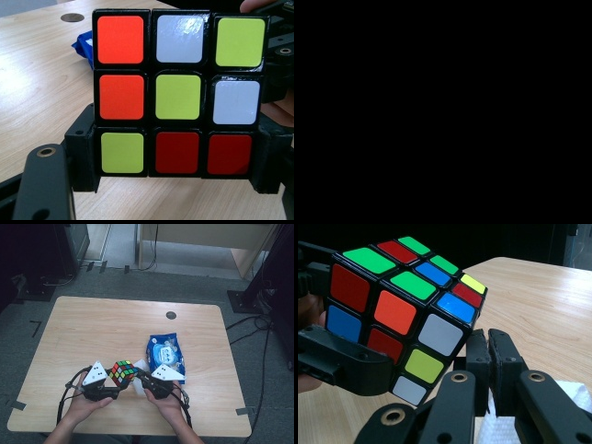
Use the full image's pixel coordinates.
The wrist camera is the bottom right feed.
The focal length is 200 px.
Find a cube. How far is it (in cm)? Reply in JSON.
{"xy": [399, 310], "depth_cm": 8.9}
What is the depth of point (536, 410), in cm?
5.8
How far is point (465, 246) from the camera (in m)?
1.272
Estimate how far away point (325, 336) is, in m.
0.083
